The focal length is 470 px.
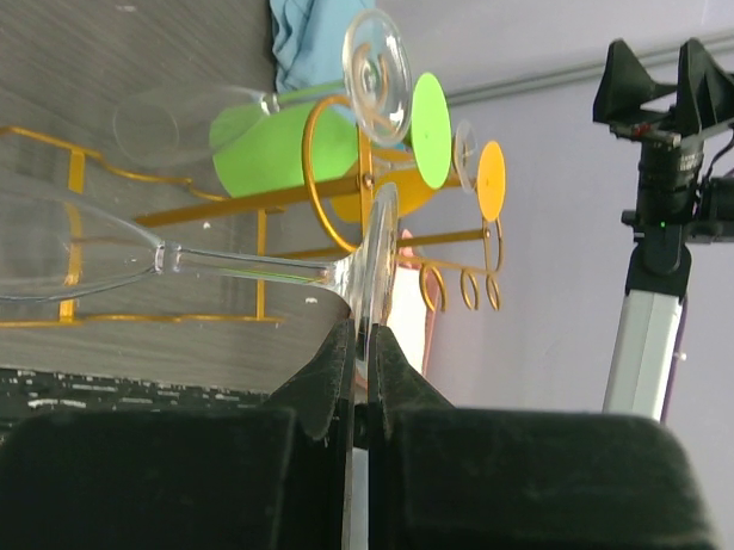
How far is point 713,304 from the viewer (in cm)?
78.7

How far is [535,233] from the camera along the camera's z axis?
0.97m

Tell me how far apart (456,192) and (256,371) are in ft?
2.12

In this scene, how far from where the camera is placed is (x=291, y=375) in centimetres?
71.4

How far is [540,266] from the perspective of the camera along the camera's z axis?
94.5cm

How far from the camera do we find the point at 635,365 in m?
0.51

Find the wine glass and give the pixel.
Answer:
(55,246)

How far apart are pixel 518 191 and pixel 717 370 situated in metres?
0.49

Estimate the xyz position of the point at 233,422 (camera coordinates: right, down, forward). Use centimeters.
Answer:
(-1.0, 1.1, 3.3)

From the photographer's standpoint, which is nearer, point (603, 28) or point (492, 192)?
point (492, 192)

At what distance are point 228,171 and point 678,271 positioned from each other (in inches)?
18.50

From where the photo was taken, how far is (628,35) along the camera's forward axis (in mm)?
903

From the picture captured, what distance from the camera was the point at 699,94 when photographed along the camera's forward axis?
0.43 meters

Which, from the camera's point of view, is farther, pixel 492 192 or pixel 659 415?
pixel 659 415

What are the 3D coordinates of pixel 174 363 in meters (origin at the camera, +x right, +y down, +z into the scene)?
(-0.220, 0.101, 0.531)

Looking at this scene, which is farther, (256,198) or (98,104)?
(98,104)

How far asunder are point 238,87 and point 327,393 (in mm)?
618

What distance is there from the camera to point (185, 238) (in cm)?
54.7
